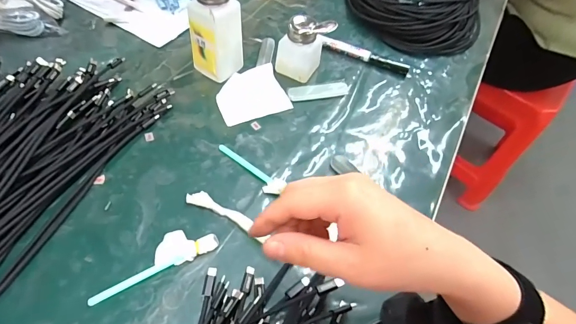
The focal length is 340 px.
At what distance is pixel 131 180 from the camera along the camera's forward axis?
37.1cm

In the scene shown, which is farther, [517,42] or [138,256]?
[517,42]

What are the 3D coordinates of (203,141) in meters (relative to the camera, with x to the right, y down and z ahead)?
(-0.103, -0.025, 0.408)

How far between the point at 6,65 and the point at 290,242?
0.495 metres

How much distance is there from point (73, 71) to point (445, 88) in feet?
1.704

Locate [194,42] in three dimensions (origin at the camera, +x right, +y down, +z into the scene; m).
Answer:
(-0.121, -0.155, 0.436)

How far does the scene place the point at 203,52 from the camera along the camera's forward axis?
440 mm

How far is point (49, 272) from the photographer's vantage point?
31.0 cm

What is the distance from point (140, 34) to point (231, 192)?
1.049 feet

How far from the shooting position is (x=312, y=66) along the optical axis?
47.9 centimetres

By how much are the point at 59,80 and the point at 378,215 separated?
417 millimetres

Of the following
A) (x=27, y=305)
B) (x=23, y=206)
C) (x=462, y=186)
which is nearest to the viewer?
(x=27, y=305)

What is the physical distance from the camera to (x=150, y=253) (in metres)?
0.327

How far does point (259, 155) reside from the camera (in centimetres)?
40.6

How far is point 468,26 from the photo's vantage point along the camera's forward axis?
1.934 ft

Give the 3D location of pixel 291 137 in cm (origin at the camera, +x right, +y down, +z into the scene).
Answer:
(0.5, -3.1, 42.6)

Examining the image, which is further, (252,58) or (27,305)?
(252,58)

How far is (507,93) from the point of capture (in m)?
1.054

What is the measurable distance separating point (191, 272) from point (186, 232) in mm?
43

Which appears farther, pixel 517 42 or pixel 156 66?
pixel 517 42

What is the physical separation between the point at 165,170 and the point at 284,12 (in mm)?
362

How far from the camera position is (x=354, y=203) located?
0.188 metres

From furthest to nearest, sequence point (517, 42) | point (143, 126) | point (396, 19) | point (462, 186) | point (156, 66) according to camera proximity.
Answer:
1. point (462, 186)
2. point (517, 42)
3. point (396, 19)
4. point (156, 66)
5. point (143, 126)
